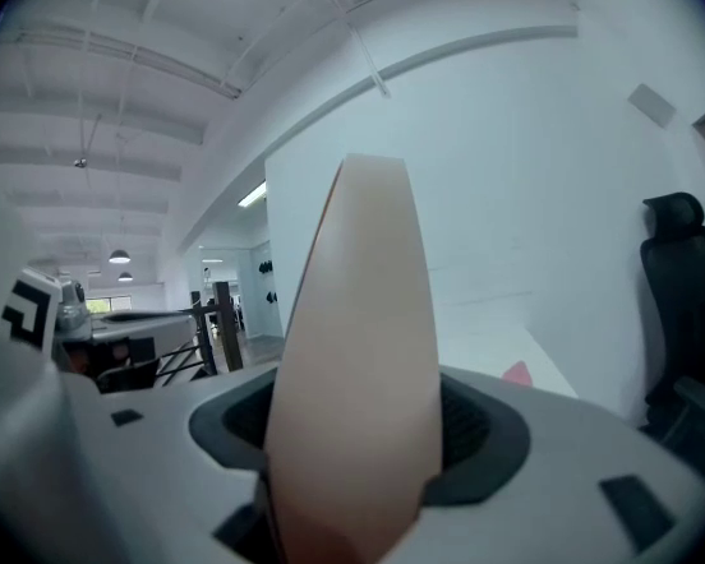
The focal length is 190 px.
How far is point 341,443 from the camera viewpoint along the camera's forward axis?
0.067m

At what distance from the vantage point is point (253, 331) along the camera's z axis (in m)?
4.789

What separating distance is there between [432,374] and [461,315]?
0.730m

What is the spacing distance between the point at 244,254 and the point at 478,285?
526.7 cm

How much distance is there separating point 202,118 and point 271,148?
2.154 m

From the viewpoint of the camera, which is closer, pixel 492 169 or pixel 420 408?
pixel 420 408

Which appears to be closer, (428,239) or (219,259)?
(428,239)

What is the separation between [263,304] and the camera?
4.712 m

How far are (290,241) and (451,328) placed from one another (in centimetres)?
100.4

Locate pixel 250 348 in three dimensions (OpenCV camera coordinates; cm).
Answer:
(-217.8, 146.8, 379.2)

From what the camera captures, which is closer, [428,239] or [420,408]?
[420,408]

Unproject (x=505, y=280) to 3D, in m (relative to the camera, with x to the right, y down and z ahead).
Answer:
(0.561, 0.000, 0.604)

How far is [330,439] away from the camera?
6.8 cm

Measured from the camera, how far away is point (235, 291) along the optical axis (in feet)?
15.652

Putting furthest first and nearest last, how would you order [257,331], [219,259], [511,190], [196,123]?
[257,331], [219,259], [196,123], [511,190]

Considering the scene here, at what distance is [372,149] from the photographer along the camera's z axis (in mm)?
829

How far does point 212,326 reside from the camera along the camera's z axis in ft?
11.906

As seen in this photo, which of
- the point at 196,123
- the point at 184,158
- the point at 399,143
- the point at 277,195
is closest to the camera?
the point at 399,143

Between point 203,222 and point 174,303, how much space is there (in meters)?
2.513

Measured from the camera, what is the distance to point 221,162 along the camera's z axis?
164.9 cm

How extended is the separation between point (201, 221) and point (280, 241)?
73.21 inches

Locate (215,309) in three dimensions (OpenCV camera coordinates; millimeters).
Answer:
(-1519, 322, 1873)

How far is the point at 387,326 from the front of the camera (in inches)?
3.85
